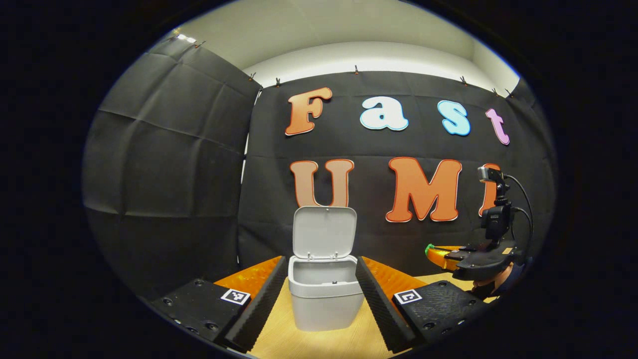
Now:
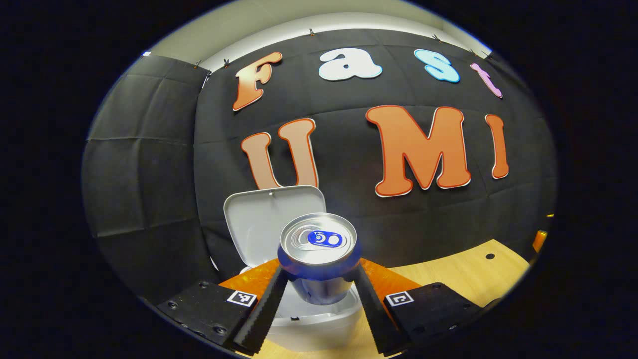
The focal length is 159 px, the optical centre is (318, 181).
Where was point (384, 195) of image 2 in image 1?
[391, 220]
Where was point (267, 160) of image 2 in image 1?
[311, 183]
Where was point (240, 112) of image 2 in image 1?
[291, 138]
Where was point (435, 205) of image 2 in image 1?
[427, 232]
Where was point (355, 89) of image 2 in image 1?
[385, 139]
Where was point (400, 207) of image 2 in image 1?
[401, 230]
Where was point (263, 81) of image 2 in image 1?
[315, 115]
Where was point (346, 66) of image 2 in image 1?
[381, 116]
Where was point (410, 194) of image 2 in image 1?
[410, 222]
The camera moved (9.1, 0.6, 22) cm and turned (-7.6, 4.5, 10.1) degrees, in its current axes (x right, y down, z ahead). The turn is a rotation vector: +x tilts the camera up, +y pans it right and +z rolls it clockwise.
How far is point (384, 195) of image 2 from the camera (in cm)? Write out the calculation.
Match in image 1: (391, 220)
Lens distortion: too large to triangulate
Estimated depth ≈ 50.4 cm
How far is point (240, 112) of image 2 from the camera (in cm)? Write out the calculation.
Match in image 1: (291, 138)
Lens distortion: too large to triangulate
Estimated depth ≈ 64.9 cm
